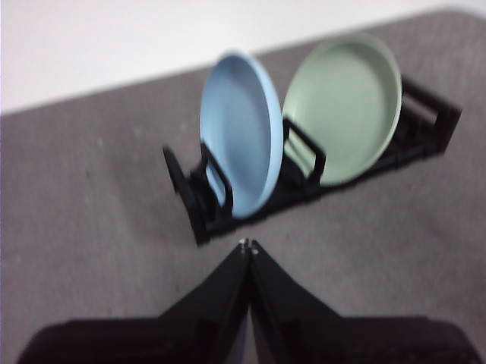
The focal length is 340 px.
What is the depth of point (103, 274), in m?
0.410
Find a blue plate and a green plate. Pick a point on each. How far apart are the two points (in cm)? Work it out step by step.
Blue plate: at (241, 129), depth ≈ 44.0 cm
Green plate: at (343, 98), depth ≈ 48.7 cm
Difference in the image plane ≈ 15.1 cm
Depth difference = 48.7 - 44.0 = 4.7 cm
Total distance = √(difference in the image plane² + depth difference²) = √(15.1² + 4.7²) = 15.8 cm
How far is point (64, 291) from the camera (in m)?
0.397
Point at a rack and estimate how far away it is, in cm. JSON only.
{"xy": [429, 117], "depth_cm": 55.0}
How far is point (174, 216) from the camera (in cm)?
46.8
